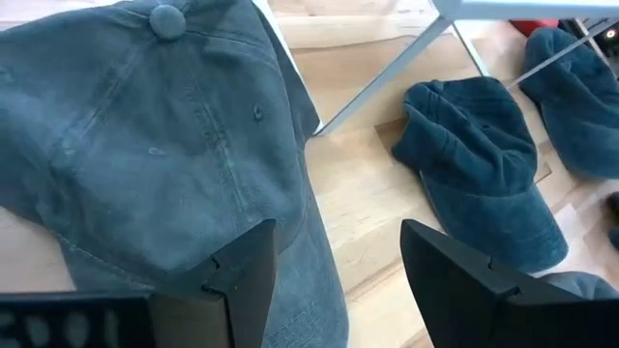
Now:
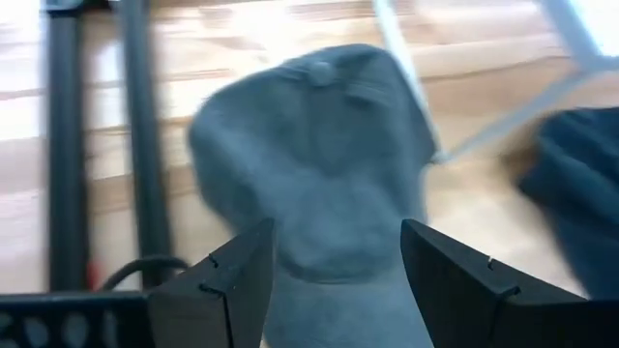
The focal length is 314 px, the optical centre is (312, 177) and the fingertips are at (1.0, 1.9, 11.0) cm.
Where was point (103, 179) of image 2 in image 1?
out of view
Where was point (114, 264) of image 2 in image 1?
out of view
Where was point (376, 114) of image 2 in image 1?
[245, 72]
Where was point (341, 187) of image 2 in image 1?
[208, 164]
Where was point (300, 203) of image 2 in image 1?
[153, 190]
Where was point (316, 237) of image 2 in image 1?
[183, 228]
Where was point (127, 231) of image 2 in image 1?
out of view
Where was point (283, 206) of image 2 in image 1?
[128, 195]
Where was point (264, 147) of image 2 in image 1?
[88, 117]
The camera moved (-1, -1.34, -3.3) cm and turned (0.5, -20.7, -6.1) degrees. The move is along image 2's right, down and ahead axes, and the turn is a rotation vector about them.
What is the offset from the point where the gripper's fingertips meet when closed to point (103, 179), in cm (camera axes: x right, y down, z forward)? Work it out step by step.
In image 1: out of view, so can't triangulate
Depth by eye ≈ 24.4 cm
Right of the camera ≈ -16.4 cm
Down from the camera ≈ 0.2 cm
Offset = (right, down, depth) − fingertips = (-16.4, 0.2, 24.4) − (1.0, 1.9, 11.0) = (-17.4, -1.7, 13.4) cm
Between the fingers? no
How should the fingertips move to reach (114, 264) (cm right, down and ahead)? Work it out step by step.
In image 1: out of view, so can't triangulate
Depth by eye ≈ 22.1 cm
Right of the camera ≈ -14.1 cm
Down from the camera ≈ 6.2 cm
Offset = (right, down, depth) − fingertips = (-14.1, 6.2, 22.1) − (1.0, 1.9, 11.0) = (-15.1, 4.3, 11.1) cm
Between the fingers? no
